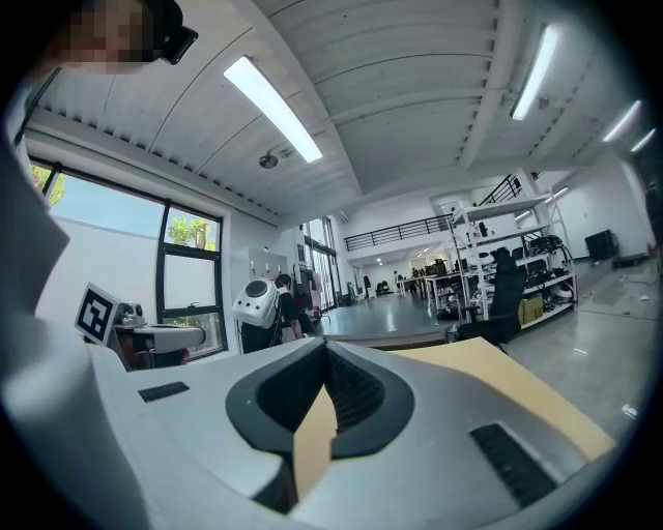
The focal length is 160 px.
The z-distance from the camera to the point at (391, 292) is 4.88 meters.
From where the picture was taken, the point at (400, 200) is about 4.41 meters away.
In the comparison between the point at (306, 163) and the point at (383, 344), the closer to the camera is the point at (306, 163).
